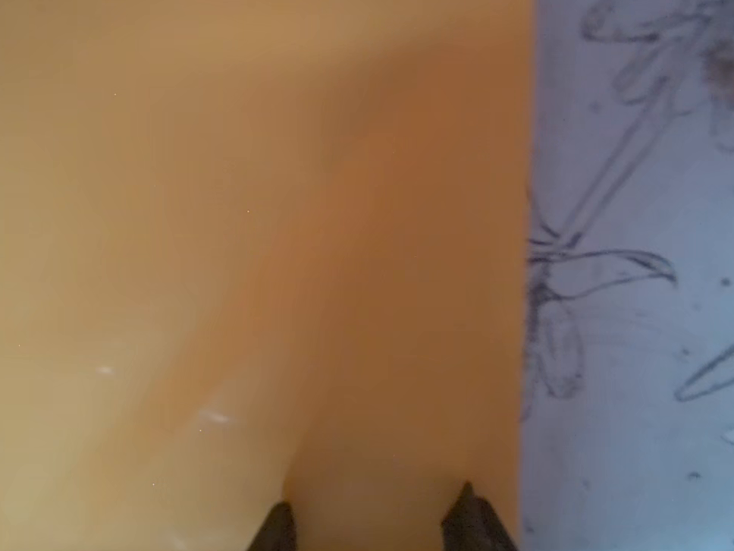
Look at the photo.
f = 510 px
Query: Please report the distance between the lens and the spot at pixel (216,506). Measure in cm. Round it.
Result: 10
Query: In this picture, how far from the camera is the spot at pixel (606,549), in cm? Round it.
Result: 10
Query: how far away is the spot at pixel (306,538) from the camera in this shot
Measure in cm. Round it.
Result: 10
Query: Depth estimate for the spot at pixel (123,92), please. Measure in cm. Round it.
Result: 8
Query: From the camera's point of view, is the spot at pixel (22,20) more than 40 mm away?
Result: yes
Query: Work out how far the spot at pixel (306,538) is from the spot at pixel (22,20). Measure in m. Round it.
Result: 0.09
